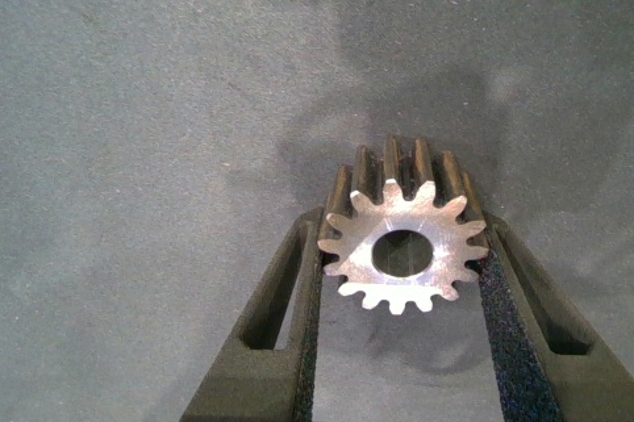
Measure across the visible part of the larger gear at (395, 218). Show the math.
Real span ≈ 4.5 cm
Edges: (374, 155), (426, 310)
Span in the image = √((426 − 374)² + (310 − 155)²) = 163 px
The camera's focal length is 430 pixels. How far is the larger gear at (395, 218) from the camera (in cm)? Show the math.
Distance from the camera = focal length × real span / span in the image = 430 × 4.5 / 163 = 11.9 cm
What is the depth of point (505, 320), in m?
0.09
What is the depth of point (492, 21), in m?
0.10
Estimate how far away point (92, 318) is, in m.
0.16
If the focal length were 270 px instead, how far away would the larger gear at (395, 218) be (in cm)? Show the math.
Distance from the camera = focal length × real span / span in the image = 270 × 4.5 / 163 = 7.5 cm
